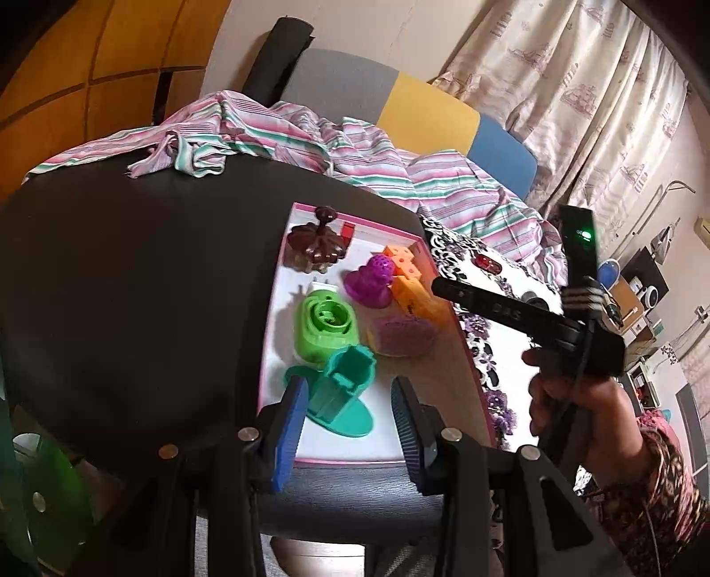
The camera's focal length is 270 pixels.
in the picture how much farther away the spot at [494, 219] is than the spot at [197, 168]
Around 368 millimeters
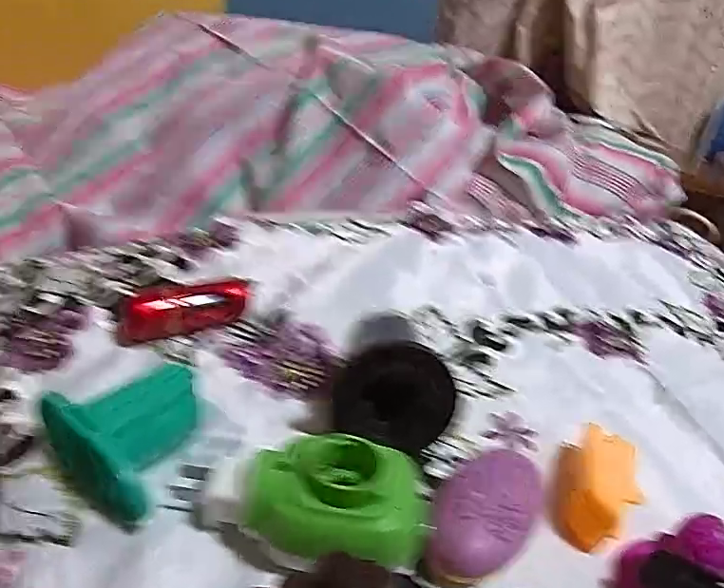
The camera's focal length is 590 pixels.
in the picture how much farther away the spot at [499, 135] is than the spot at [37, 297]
Around 284 millimeters
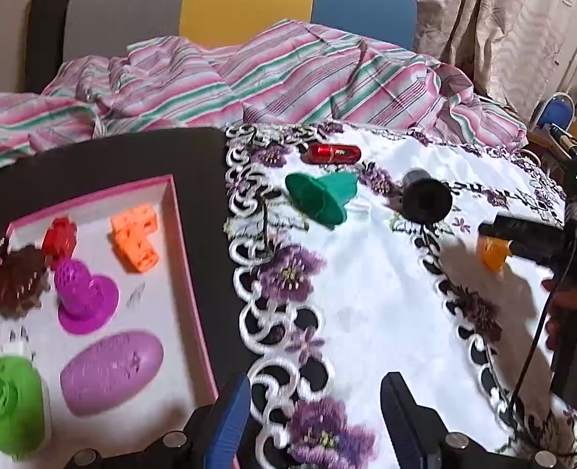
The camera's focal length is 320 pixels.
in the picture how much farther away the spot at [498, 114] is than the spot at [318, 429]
Around 477 millimeters
